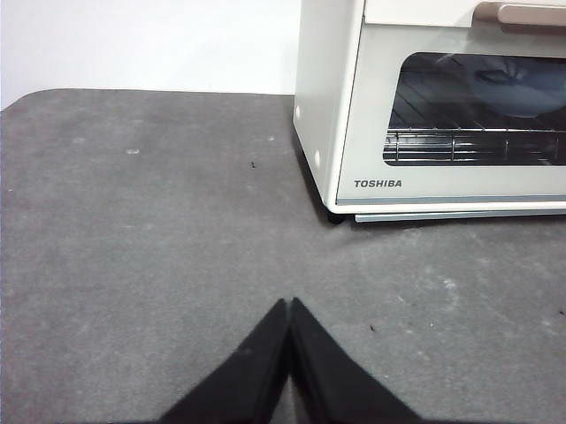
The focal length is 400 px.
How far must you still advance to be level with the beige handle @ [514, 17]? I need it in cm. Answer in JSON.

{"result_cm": 16.5}

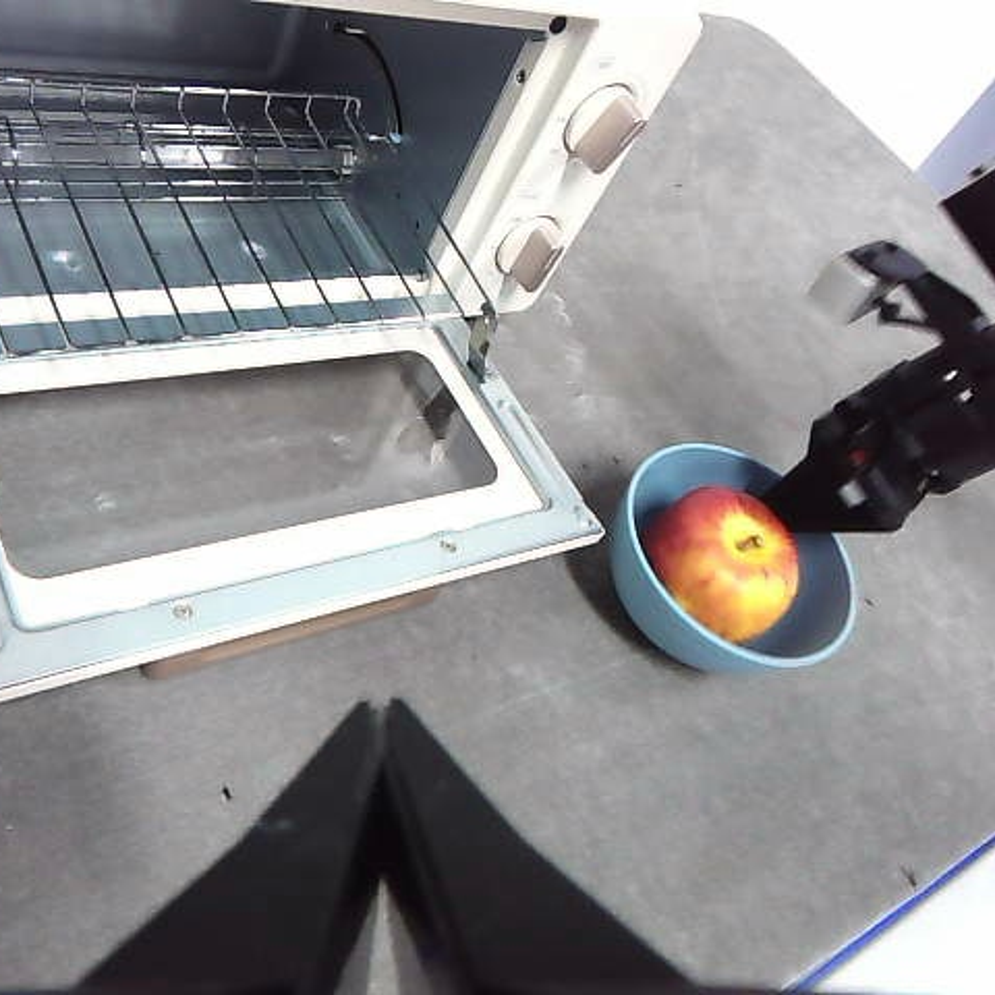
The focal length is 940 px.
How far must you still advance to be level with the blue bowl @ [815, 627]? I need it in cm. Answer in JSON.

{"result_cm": 30.2}

